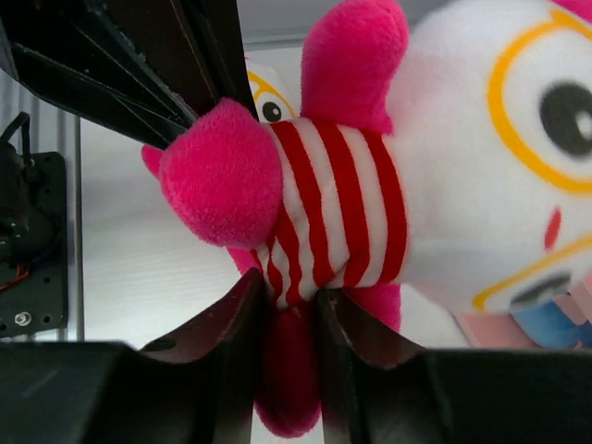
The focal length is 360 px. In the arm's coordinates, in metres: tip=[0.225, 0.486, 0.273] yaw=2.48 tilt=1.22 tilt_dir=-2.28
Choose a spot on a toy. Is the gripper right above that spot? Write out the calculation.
Toy: pixel (342, 203)
Spot straight below the gripper: (286, 274)
Error right in the picture ~ 0.011 m
Error up in the picture ~ 0.009 m
Picture right, in the arm's axes = (cos(yaw), sin(yaw)) = (cos(2.48), sin(2.48)) = (-0.789, 0.614)
Picture up, in the arm's axes = (-sin(yaw), cos(yaw)) = (-0.614, -0.789)
Move = error right * picture right + error up * picture up = 0.011 * (-0.789, 0.614) + 0.009 * (-0.614, -0.789) = (-0.014, 0.000) m
Goal = tip + move = (0.225, 0.486) + (-0.014, 0.000) = (0.211, 0.486) m
Length of the move = sqrt((-0.014)**2 + 0.000**2) = 0.014 m
Lined up (within 0.02 m)? 0.014 < 0.02, so yes
